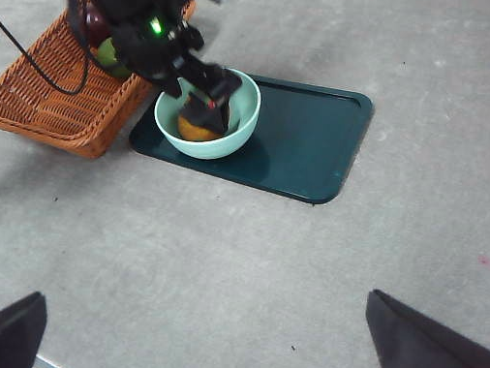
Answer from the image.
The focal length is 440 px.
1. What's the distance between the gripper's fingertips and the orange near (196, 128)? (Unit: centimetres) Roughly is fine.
38 centimetres
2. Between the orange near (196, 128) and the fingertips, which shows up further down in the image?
the fingertips
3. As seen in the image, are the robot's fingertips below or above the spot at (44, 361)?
above
